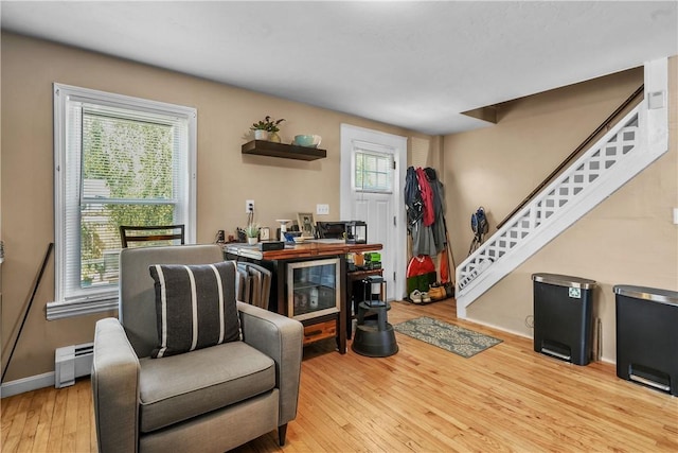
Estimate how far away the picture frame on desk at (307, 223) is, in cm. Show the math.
Edge pixels: (306, 212), (306, 236)
Physical size ≈ 25.3 cm
Apparent size = 236 − 212 = 24 px
Focal length ≈ 340 px
Distance = focal length × physical size ÷ apparent size = 340 × 25.3 ÷ 24 = 358.4 cm
